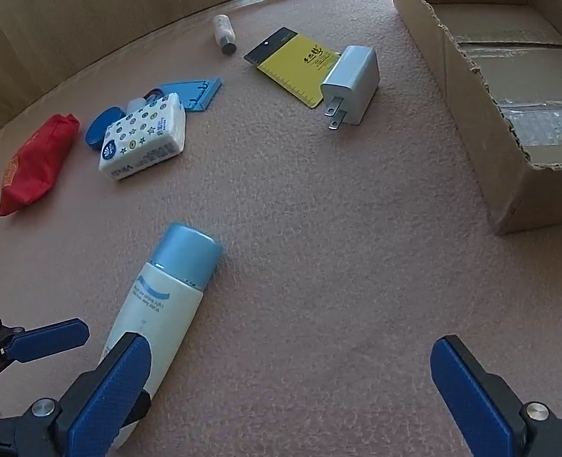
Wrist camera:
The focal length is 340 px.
am i right that the surface at (383, 103) is further from camera than the surface at (21, 108)
Options: No | Yes
No
Estimate depth: the surface at (435, 205).
Options: 142.2cm | 18.1cm | 36.0cm | 71.5cm
18.1cm
depth from camera for the surface at (157, 437)
Options: 9.0cm | 16.7cm
16.7cm
Given the surface at (38, 193) and the surface at (27, 131), return the one farther from the camera.
Options: the surface at (38, 193) | the surface at (27, 131)
the surface at (27, 131)
Find the distance between the surface at (251, 455) and the camera.
Options: 15.0cm | 7.6cm
15.0cm
